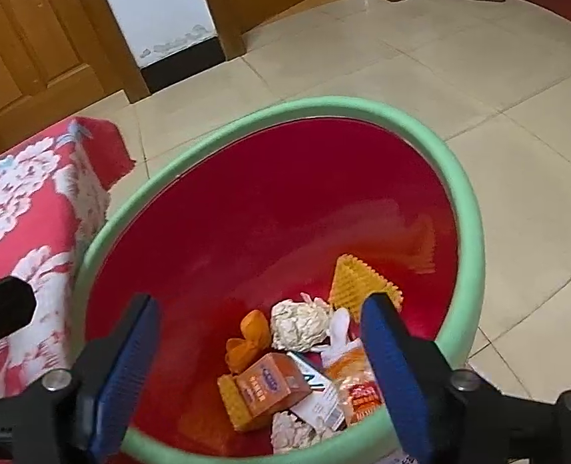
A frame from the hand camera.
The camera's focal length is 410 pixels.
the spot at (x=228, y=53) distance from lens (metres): 1.59
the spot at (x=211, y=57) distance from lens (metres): 1.57
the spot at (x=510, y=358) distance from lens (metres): 0.61
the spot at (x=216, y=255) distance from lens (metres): 0.35
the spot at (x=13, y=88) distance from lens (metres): 1.46
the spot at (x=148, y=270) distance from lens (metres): 0.30
